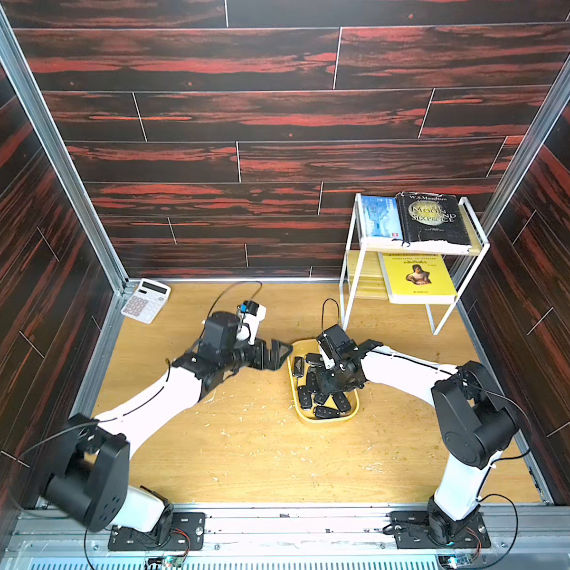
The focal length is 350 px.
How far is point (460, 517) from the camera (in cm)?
62.2
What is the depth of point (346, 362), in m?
0.706
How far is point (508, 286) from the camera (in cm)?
97.7
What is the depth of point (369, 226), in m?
0.875
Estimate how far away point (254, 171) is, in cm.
93.3
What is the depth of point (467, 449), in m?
0.496
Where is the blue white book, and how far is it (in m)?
(381, 220), 0.891 m
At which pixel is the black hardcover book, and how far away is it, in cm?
(423, 216), 89.0 cm
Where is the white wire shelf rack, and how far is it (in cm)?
(420, 251), 83.2 cm
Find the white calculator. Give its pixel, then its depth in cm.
(146, 301), 115.0 cm
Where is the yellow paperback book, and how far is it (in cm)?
(409, 278), 97.1 cm
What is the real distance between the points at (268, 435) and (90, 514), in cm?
51.7
